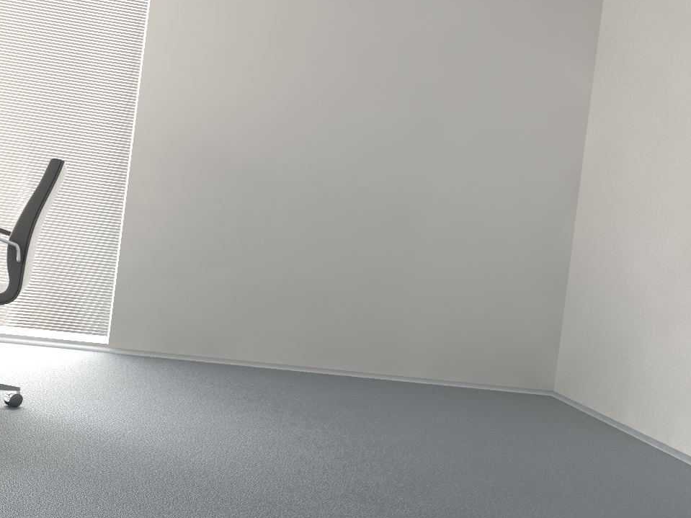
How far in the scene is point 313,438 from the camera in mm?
2776

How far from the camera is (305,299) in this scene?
432cm

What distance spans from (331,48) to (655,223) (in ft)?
7.62

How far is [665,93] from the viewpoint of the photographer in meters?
3.75

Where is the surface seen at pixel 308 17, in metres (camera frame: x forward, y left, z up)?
(4.28, 0.25, 1.62)

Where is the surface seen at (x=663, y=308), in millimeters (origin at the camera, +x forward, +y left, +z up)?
(3520, -1747, -273)

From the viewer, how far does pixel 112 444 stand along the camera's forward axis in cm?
237

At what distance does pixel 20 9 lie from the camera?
408cm

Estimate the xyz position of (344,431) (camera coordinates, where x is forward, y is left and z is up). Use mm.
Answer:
(2941, 4, -797)

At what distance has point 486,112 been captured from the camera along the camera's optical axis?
4.48 meters

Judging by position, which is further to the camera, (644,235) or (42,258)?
(42,258)

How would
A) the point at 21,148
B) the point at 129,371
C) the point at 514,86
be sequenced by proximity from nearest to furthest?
the point at 129,371
the point at 21,148
the point at 514,86

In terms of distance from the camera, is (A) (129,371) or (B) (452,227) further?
(B) (452,227)

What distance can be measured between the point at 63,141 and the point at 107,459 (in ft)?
8.58

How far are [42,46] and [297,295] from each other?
2302 mm

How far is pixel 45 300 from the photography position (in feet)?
13.6

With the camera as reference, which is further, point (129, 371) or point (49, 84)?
point (49, 84)

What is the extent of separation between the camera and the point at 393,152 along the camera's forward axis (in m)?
4.39

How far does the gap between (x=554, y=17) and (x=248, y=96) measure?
224 cm

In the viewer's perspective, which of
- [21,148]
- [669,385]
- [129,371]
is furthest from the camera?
[21,148]

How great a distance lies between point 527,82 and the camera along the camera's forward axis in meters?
4.53

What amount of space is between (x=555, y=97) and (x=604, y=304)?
1.52 m

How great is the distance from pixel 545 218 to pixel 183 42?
2.75 meters
